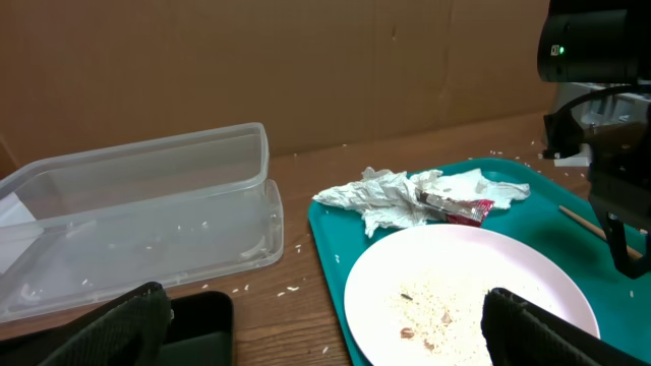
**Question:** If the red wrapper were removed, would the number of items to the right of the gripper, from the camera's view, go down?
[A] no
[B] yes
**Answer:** [B]

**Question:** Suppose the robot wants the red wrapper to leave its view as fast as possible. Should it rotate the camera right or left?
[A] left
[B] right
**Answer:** [A]

